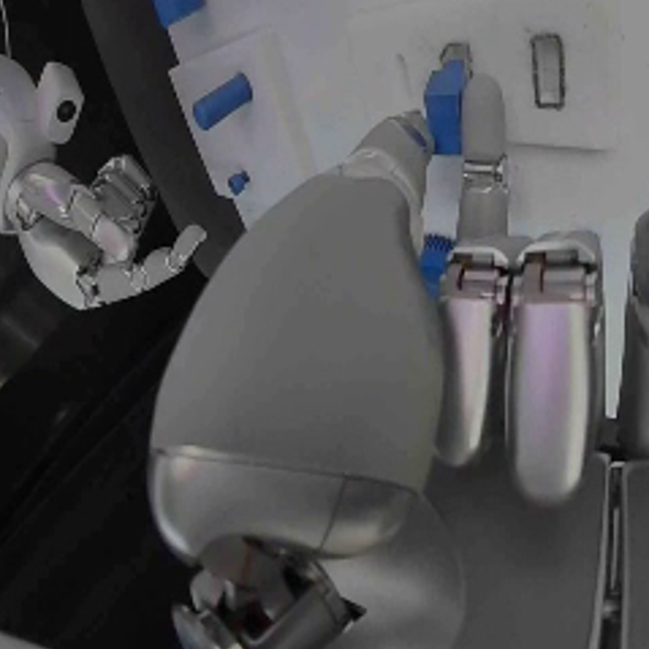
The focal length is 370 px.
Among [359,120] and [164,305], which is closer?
[359,120]

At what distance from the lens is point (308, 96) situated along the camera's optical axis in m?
0.20

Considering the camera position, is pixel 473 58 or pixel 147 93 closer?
pixel 473 58

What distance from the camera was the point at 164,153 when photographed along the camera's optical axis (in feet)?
1.49

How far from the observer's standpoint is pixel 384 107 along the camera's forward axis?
155mm

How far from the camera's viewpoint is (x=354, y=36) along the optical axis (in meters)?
0.14

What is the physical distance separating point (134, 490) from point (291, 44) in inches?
36.71

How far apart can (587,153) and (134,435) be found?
44.54 inches

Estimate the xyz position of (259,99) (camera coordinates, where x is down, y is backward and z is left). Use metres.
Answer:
(-0.109, -0.210, 0.045)

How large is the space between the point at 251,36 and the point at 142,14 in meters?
0.22

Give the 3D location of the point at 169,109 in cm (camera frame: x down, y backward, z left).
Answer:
(-17.7, -36.6, 18.1)

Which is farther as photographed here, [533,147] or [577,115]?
[533,147]

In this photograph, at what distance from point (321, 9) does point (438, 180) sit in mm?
92

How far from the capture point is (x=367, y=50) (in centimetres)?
14.1

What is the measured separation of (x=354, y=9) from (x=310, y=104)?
0.06 m

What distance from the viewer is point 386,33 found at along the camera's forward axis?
13.0 cm

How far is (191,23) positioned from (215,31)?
0.04 m

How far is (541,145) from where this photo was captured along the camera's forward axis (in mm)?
112

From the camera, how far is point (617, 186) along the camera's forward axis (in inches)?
4.13

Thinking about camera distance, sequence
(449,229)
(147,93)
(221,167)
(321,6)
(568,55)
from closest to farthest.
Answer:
(568,55)
(321,6)
(449,229)
(221,167)
(147,93)

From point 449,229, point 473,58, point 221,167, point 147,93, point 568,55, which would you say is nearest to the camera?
point 568,55

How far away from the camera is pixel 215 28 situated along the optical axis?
220mm

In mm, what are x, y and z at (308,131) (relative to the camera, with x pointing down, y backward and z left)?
(-95, -215, 13)
